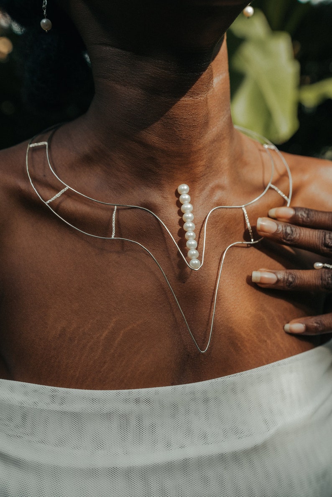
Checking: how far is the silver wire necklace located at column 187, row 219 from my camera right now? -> Close to 51.3 centimeters.
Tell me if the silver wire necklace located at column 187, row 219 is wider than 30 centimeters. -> No.
